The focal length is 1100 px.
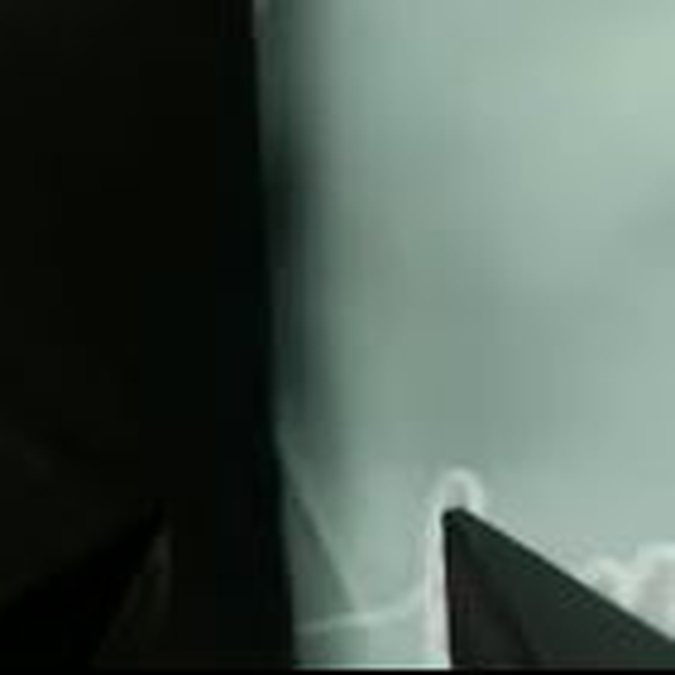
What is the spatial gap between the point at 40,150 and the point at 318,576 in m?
0.11

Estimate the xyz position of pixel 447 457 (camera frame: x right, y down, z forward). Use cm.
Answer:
(2.1, 2.3, 20.9)

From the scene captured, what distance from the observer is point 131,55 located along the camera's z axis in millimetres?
205

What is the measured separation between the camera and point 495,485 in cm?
20.5

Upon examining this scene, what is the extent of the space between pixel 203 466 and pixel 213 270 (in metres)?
0.04

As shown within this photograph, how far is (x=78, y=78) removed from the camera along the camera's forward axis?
0.21 meters

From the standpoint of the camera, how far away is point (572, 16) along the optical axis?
0.17 meters

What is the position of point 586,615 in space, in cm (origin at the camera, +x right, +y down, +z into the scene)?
(3.3, 3.7, 14.8)

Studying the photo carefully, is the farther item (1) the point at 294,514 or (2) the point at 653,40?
(1) the point at 294,514

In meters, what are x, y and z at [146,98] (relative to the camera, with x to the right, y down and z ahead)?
(-0.036, -0.045, 0.206)

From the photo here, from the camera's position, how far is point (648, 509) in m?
0.19

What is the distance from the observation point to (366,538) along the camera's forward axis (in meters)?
0.22

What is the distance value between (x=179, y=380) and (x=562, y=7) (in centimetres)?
9.9

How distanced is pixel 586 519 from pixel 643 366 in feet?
0.10

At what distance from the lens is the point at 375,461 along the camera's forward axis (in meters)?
0.22

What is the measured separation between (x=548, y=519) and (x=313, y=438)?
0.165 feet

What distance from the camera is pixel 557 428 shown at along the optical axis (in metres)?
0.20

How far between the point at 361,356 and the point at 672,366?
0.06 meters

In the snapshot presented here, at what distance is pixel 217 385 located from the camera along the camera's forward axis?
0.711ft
